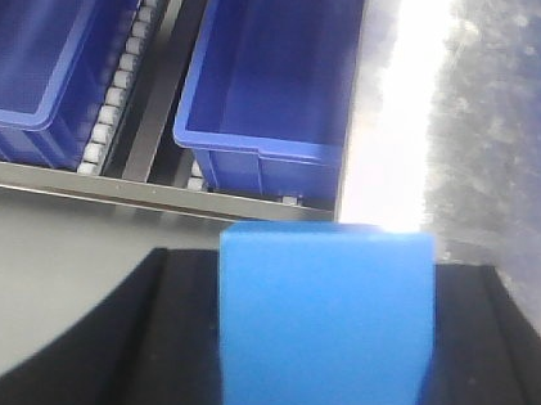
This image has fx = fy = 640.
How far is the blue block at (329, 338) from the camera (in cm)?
9.7
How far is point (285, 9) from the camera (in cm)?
102.4
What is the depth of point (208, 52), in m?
0.830
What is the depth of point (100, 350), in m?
0.083
